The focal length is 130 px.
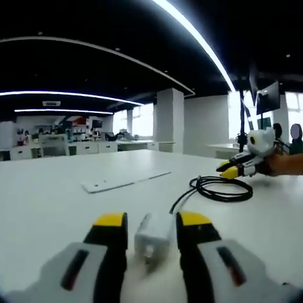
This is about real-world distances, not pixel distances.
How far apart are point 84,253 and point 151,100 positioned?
19.648 ft

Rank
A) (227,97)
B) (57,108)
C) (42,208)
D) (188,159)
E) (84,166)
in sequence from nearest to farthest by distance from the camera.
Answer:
(42,208) < (84,166) < (188,159) < (227,97) < (57,108)

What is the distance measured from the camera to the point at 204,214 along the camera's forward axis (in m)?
0.194

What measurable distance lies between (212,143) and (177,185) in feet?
15.796

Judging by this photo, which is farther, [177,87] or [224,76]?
[177,87]

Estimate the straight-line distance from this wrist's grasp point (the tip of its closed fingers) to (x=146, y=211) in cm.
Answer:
10.4

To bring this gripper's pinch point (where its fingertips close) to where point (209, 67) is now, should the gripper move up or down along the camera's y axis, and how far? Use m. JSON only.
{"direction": "up", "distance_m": 2.322}

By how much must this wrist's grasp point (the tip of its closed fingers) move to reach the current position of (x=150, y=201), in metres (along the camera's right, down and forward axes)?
(0.003, 0.049, 0.127)

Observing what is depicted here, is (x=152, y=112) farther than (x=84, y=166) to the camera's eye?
Yes

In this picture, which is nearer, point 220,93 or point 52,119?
point 220,93

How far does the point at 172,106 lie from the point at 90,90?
3015mm

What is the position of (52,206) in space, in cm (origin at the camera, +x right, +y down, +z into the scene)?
(-18.4, 10.3, 18.0)

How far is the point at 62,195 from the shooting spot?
0.758 feet

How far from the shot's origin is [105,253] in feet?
0.189

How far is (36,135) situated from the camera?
3744mm

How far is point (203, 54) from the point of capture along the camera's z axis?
91.64 inches

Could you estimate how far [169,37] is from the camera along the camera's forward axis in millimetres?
1872

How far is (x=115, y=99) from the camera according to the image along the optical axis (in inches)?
195.84

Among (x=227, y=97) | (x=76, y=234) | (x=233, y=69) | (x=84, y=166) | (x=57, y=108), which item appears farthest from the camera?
(x=57, y=108)

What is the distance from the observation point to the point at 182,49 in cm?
224.9

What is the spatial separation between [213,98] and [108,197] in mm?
5300

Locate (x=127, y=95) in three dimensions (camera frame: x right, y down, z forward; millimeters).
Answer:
(-942, -2260, 4931)

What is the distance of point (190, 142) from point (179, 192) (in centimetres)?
520.4

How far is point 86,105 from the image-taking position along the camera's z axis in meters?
5.441

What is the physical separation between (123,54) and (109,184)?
2935 millimetres

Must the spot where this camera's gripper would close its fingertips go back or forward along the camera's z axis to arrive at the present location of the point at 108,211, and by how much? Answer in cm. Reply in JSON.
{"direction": "forward", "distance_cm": 7.9}

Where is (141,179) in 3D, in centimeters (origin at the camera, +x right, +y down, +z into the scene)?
(-2.9, 8.3, 38.5)
